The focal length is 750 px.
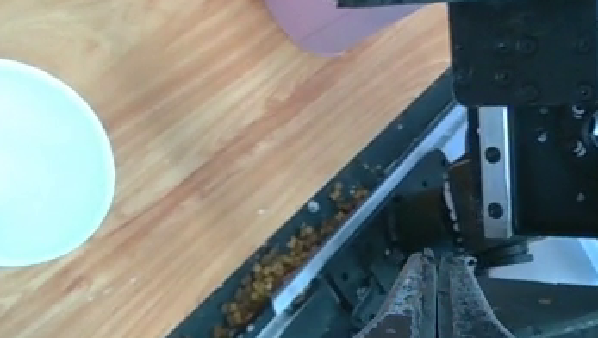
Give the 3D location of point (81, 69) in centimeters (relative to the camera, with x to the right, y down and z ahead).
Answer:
(-13.0, -6.1, 49.3)

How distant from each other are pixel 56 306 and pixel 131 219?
70 mm

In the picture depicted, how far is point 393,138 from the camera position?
673 mm

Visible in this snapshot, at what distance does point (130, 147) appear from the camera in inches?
19.61

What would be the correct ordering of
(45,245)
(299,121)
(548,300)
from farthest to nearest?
(299,121), (45,245), (548,300)

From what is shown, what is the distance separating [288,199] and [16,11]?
0.217m

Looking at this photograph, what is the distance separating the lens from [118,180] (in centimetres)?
48.7

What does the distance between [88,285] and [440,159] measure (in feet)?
1.178

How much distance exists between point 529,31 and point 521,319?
3.53 inches

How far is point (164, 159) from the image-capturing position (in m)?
0.512

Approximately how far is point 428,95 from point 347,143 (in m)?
0.141

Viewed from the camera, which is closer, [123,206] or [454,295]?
[454,295]

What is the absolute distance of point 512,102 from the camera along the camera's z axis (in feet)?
0.768

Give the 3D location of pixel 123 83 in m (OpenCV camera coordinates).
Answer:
(-0.109, -0.054, 0.508)

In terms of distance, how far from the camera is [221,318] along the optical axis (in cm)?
51.1

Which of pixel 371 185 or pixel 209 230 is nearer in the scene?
pixel 209 230

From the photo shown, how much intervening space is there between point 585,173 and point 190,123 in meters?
0.340

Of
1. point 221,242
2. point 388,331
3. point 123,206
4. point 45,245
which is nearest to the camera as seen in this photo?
point 388,331

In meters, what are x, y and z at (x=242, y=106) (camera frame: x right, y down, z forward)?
(-0.039, -0.046, 0.567)

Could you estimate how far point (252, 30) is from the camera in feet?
1.954

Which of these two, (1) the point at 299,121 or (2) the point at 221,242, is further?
(1) the point at 299,121

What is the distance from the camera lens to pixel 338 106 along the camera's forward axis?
25.03 inches

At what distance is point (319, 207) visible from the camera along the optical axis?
59.7 centimetres
